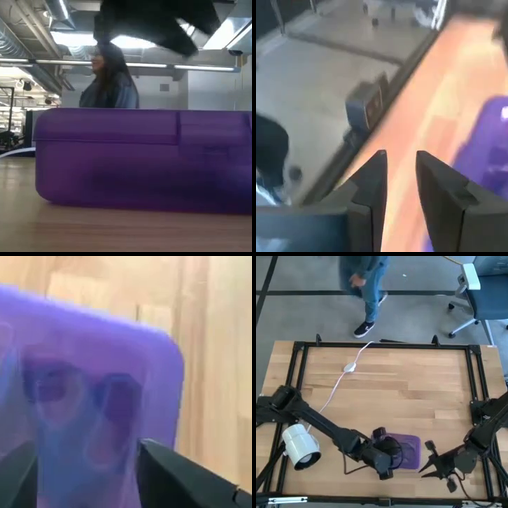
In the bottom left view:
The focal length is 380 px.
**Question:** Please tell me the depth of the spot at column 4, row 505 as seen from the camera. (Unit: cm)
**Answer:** 6.3 centimetres.

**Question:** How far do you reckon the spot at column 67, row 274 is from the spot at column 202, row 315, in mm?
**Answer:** 106 millimetres.

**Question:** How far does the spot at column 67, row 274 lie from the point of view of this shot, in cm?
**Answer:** 28.6 centimetres.

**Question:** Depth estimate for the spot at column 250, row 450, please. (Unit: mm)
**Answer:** 260 millimetres.

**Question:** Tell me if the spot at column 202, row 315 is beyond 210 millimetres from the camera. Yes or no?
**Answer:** Yes.

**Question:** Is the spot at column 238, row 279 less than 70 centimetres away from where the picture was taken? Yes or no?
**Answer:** Yes.

